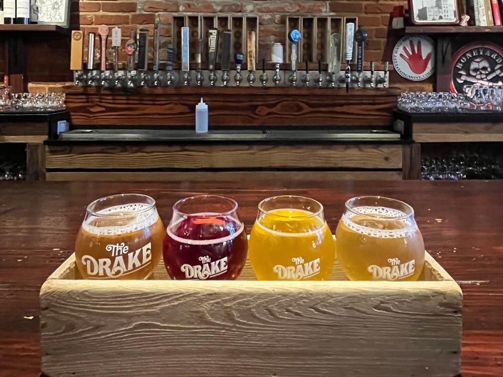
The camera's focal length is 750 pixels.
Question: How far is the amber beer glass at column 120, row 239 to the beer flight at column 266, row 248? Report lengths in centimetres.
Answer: About 12.0 cm, straight-line.

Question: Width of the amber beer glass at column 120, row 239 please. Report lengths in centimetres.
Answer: Looks like 7.6 cm.

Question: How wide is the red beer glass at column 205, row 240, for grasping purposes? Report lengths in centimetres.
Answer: Probably around 7.0 cm.

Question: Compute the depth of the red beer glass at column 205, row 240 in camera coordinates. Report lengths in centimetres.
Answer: That's 60.6 cm.

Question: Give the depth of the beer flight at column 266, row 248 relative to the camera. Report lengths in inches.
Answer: Roughly 24.1 in from the viewpoint.

